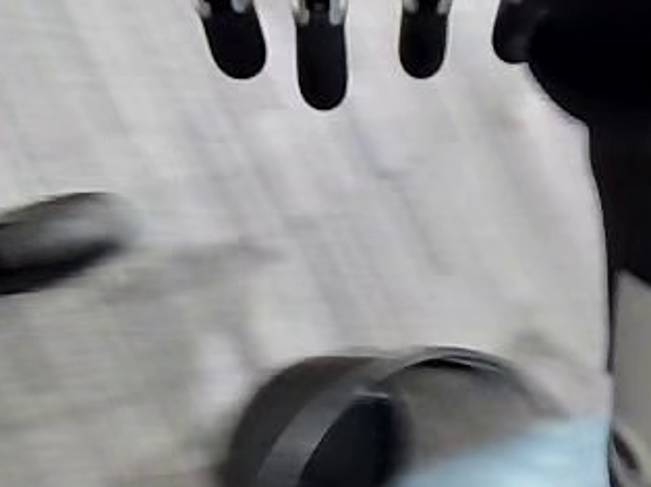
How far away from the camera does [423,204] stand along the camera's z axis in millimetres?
664

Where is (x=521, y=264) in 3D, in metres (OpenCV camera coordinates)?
(0.224, 0.023, 0.697)

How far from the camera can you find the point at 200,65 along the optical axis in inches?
23.57

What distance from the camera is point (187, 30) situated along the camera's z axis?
59.6cm

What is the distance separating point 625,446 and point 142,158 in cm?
54.6

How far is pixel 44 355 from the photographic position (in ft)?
1.780

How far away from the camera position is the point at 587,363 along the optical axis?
0.712 metres

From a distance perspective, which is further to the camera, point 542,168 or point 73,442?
point 542,168

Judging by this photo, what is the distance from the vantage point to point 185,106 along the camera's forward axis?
591mm

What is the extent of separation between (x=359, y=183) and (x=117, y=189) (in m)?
0.229

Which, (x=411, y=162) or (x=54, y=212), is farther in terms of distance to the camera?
(x=411, y=162)

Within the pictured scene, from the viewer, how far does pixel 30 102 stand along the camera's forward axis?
0.552 metres

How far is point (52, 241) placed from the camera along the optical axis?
0.512 m

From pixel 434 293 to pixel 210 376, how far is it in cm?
23.8

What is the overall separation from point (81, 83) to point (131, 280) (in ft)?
0.583

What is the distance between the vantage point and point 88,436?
54.8 cm

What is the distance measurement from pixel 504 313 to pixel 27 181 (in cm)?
48.2

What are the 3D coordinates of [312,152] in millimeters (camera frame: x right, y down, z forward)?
(-12, -93, 628)

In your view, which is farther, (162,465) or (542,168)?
(542,168)

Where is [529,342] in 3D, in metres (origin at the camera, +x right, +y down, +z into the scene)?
(0.230, 0.110, 0.690)

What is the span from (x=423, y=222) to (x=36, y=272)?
0.362 m
